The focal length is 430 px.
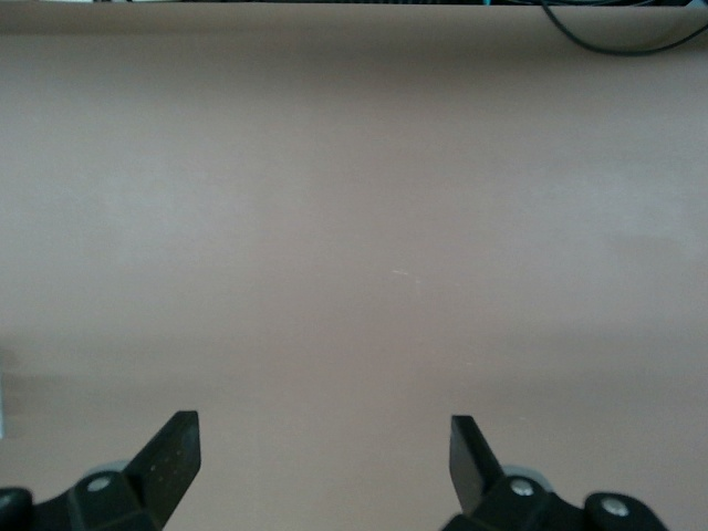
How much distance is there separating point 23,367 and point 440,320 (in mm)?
564

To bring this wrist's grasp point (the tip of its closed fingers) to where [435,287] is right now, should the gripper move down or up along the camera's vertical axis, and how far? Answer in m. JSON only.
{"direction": "up", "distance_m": 0.034}

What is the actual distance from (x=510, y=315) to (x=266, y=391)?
0.34 m

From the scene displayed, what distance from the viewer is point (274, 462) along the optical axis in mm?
571

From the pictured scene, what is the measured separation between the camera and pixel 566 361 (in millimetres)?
555

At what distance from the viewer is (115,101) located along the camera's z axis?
0.56 metres

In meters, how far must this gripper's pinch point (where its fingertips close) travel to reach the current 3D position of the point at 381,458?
0.45

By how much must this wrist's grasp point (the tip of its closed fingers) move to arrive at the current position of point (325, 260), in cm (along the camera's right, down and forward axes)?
(-2.9, -6.8, 39.3)

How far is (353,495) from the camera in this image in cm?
56.9

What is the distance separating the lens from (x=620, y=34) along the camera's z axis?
53.7 centimetres

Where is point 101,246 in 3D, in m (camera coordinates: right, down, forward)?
(-0.339, -0.028, 0.564)

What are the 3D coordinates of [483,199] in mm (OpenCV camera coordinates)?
(163, -87, 549)

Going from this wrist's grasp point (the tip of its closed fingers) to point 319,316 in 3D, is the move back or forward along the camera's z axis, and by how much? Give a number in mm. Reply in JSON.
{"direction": "forward", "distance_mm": 397}

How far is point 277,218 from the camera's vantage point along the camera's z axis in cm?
55.7

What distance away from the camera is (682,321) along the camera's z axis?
0.55 meters

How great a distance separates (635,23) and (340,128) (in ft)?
1.30

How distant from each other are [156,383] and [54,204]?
0.27 m

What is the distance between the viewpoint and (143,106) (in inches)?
21.86

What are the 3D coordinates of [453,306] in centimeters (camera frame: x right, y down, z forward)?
(12.5, 5.2, 55.6)

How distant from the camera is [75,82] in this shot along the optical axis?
55.6 centimetres

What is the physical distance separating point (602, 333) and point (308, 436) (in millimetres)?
409

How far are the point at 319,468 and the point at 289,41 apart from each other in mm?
561
